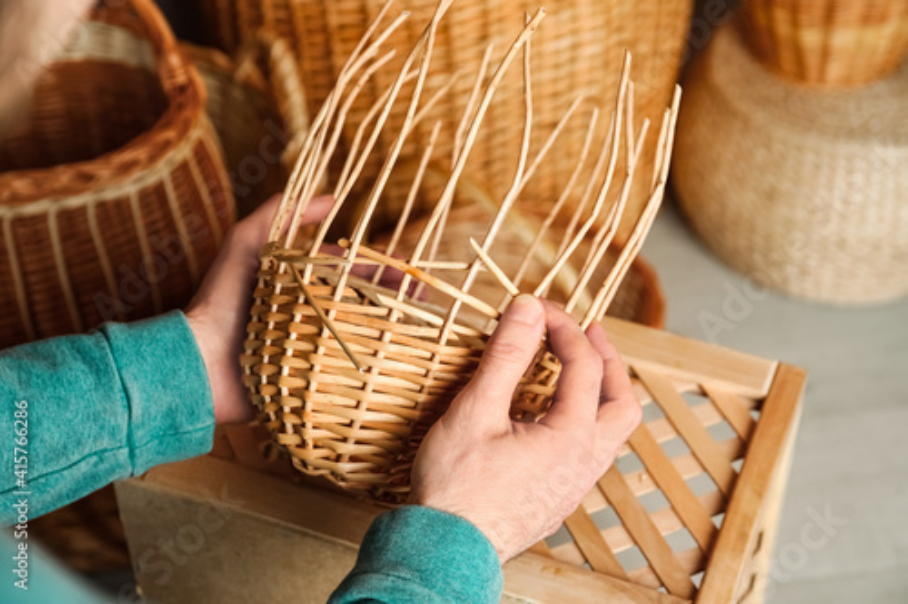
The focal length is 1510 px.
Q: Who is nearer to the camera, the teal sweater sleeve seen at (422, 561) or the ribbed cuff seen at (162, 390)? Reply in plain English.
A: The teal sweater sleeve is the nearer one.
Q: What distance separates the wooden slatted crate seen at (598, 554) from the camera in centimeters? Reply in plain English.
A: Around 100.7 cm.
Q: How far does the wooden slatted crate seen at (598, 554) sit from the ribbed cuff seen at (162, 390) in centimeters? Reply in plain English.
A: My estimate is 30.7 cm.
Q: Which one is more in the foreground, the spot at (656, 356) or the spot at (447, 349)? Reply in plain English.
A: Pretty sure it's the spot at (447, 349).
